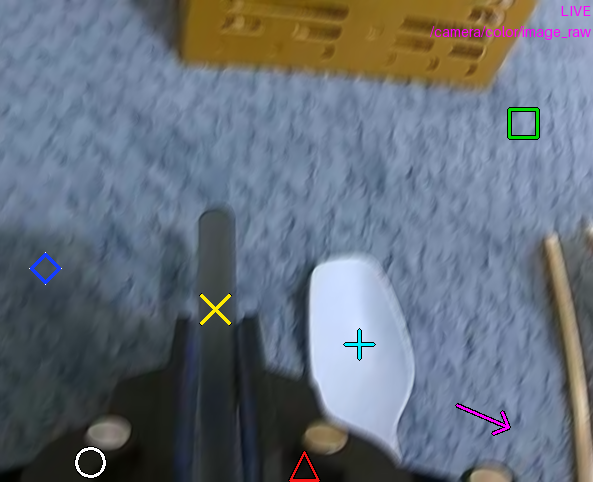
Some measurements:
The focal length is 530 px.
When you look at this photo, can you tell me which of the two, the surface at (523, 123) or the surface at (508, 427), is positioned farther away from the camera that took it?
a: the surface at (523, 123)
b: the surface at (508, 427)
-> a
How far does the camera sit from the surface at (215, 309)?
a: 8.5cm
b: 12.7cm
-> b
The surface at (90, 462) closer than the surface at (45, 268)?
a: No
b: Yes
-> b
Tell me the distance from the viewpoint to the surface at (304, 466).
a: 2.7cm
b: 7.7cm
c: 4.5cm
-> b
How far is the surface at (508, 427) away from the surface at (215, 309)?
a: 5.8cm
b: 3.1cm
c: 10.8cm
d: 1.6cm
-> c
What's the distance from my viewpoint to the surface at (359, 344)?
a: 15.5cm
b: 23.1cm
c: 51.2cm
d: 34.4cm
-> a
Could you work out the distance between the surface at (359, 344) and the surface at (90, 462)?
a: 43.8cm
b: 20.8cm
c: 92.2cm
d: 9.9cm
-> d
